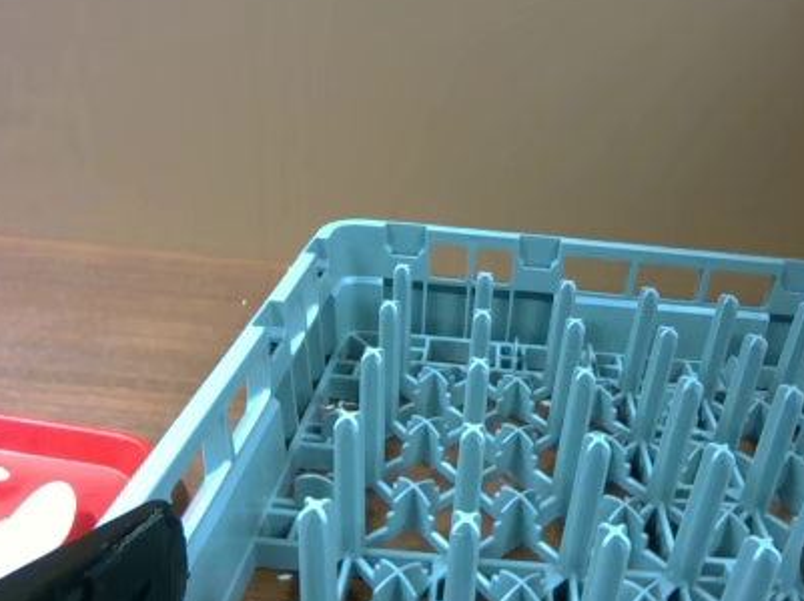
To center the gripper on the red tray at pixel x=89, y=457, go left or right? Left
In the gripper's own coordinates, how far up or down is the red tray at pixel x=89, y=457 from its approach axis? Down 15.6 centimetres
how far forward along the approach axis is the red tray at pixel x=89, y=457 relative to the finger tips ~21.1 centimetres
